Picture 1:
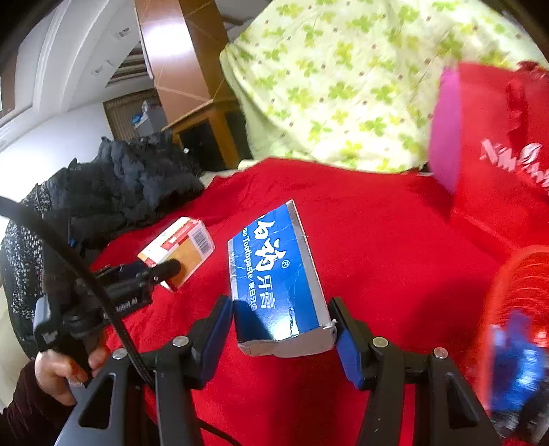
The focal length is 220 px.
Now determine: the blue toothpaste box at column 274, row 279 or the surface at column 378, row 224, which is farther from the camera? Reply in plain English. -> Between the blue toothpaste box at column 274, row 279 and the surface at column 378, row 224, the greater distance from the camera belongs to the surface at column 378, row 224.
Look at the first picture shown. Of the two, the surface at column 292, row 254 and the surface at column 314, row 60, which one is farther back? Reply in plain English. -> Of the surface at column 292, row 254 and the surface at column 314, row 60, the one farther from the camera is the surface at column 314, row 60.
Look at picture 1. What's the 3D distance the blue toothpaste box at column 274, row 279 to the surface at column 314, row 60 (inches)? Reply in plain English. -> The estimated distance from the surface at column 314, row 60 to the blue toothpaste box at column 274, row 279 is 42.7 inches.
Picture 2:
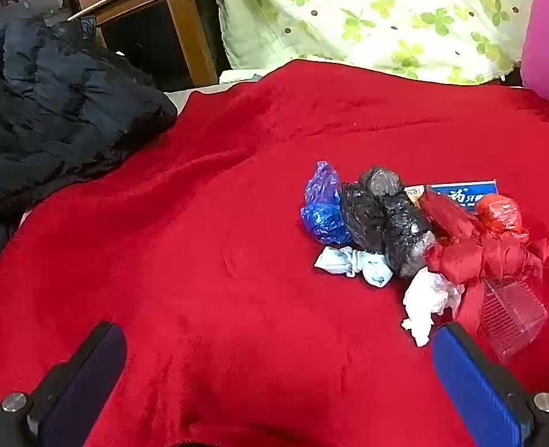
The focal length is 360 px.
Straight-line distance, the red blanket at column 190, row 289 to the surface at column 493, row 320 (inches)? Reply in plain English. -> Measured in 3D, the distance from the red blanket at column 190, row 289 to the surface at column 493, row 320 is 13.5 inches.
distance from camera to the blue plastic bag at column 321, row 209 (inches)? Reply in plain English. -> The blue plastic bag at column 321, row 209 is at a depth of 16.5 inches.
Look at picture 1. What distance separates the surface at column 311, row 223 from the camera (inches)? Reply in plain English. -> The z-distance from the camera to the surface at column 311, row 223 is 20.4 inches.
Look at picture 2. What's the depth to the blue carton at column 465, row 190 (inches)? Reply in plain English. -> In camera coordinates, the blue carton at column 465, row 190 has a depth of 15.5 inches.
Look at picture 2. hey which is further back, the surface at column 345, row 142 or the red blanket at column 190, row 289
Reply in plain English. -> As for the surface at column 345, row 142 and the red blanket at column 190, row 289, the farther away is the surface at column 345, row 142.
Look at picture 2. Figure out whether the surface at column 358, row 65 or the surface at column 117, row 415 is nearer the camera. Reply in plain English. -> When the surface at column 117, row 415 and the surface at column 358, row 65 are compared by distance to the camera, the closer is the surface at column 117, row 415.
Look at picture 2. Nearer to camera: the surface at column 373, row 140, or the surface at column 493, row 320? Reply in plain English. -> Checking the surface at column 373, row 140 against the surface at column 493, row 320, the one with less depth is the surface at column 493, row 320.
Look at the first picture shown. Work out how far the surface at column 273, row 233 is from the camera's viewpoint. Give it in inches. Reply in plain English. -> The surface at column 273, row 233 appears at a camera distance of 5.2 inches.
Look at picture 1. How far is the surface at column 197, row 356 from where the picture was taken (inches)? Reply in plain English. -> The surface at column 197, row 356 sits 2.6 inches from the camera.
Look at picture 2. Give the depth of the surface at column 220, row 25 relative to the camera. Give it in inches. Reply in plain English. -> Measured from the camera, the surface at column 220, row 25 is 42.9 inches away.
